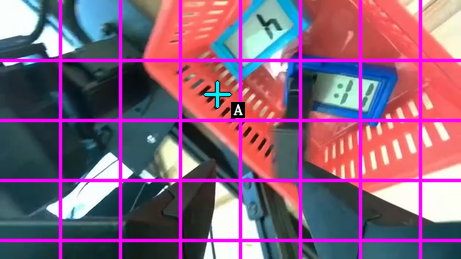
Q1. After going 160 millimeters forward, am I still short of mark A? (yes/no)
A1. No

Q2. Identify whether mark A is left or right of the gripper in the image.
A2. left

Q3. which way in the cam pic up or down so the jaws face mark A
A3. up

